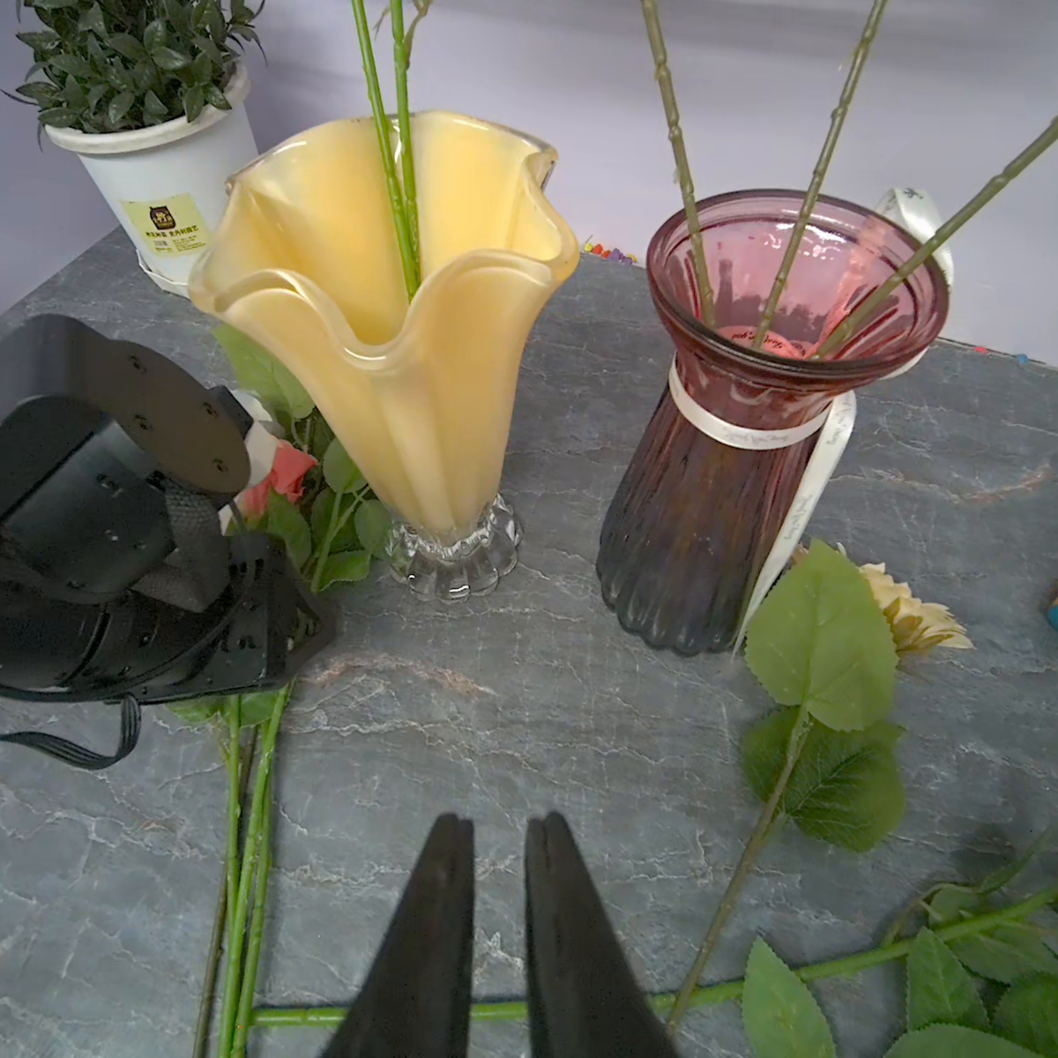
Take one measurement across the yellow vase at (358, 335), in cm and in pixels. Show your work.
Actual size ≈ 12.1 cm
Edges: (194, 301), (518, 368)
Size in pixels = √((518 − 194)² + (368 − 301)²) = 331 px
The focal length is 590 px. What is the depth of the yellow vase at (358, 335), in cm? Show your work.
Distance from the camera = focal length × actual size ÷ size in pixels = 590 × 12.1 ÷ 331 = 21.6 cm
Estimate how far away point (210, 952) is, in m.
0.29
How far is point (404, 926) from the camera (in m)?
0.07
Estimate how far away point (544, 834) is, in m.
0.09
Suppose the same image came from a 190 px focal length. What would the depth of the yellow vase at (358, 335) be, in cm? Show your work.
Distance from the camera = focal length × actual size ÷ size in pixels = 190 × 12.1 ÷ 331 = 6.9 cm
